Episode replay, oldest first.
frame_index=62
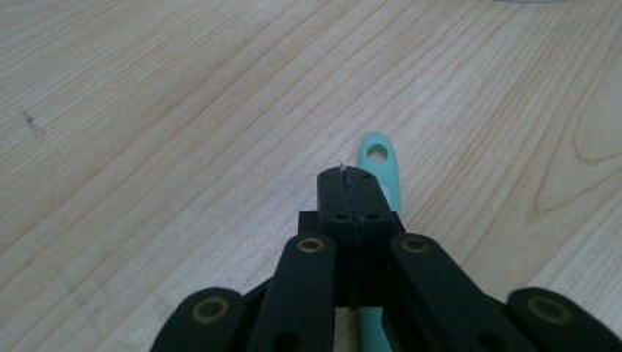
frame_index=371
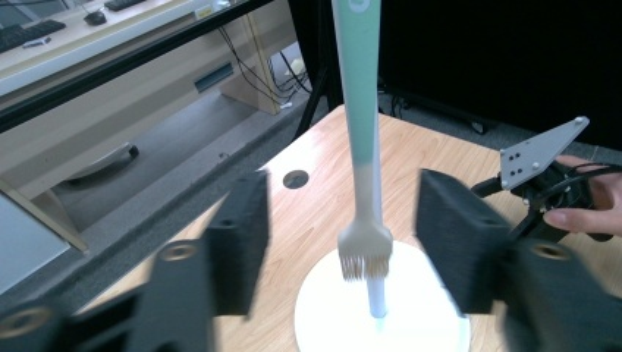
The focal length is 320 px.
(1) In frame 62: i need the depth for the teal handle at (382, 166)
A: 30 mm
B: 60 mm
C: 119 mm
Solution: C: 119 mm
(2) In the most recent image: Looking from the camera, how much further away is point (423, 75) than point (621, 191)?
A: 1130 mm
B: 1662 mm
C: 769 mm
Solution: A: 1130 mm
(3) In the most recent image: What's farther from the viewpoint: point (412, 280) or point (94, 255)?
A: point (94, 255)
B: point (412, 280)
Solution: A: point (94, 255)
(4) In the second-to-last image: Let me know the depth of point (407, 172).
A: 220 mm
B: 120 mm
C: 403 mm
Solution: B: 120 mm
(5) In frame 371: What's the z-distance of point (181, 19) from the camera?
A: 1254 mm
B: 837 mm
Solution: A: 1254 mm
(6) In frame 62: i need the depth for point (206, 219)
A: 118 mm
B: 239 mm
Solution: A: 118 mm
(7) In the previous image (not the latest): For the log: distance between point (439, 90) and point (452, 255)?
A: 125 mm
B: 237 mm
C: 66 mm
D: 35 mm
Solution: C: 66 mm
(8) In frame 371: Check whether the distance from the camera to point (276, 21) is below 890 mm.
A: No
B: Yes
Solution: A: No
